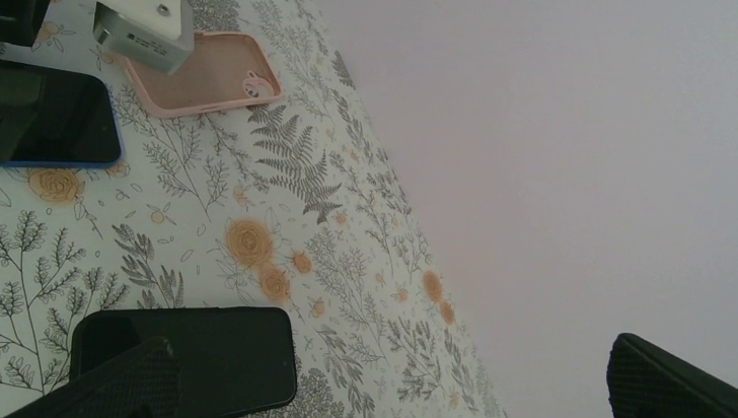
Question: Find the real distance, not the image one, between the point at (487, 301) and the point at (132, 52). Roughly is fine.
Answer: About 47 cm, straight-line.

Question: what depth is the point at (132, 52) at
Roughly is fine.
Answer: It's 24 cm away.

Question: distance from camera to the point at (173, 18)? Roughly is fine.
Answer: 23 cm from the camera.

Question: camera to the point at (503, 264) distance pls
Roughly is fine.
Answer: It's 53 cm away.

